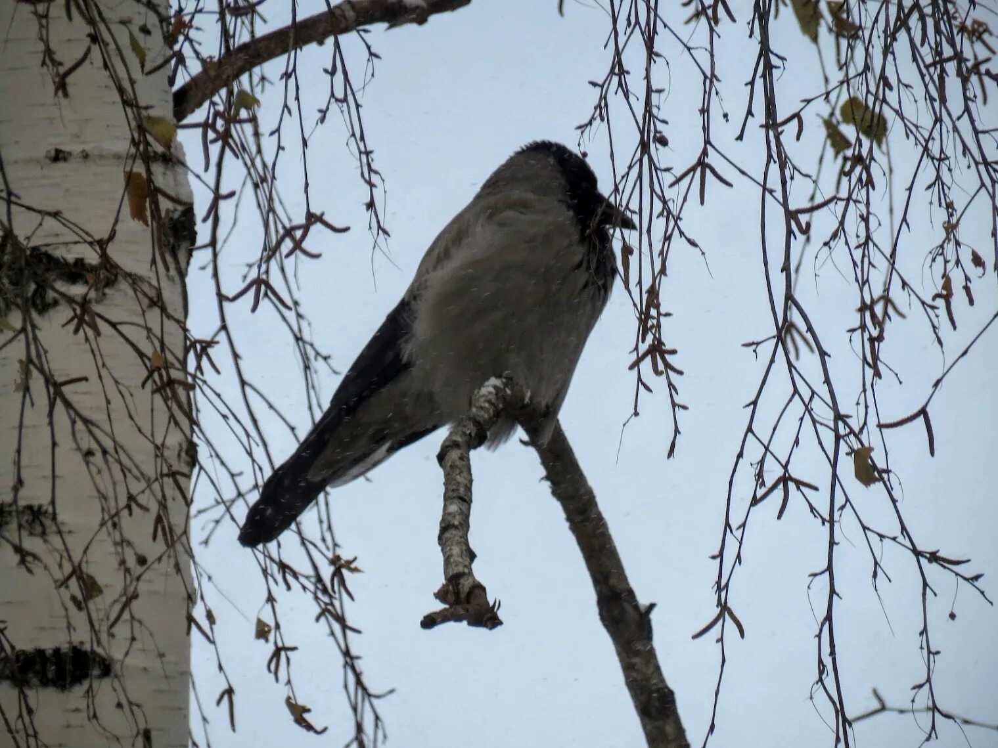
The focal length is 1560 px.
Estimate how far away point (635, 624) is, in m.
1.043
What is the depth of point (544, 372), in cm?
122.9
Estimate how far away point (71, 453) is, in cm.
91.7
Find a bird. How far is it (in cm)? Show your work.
Pixel: (466, 326)
Edge pixels: (253, 544), (598, 192)
Size in pixels = sqrt((598 - 253)**2 + (544 - 192)**2) = 493 px
Physical size ~ 39.0 cm
Depth = focal length * physical size / size in pixels = 1560 * 39.0 / 493 = 123.4 cm
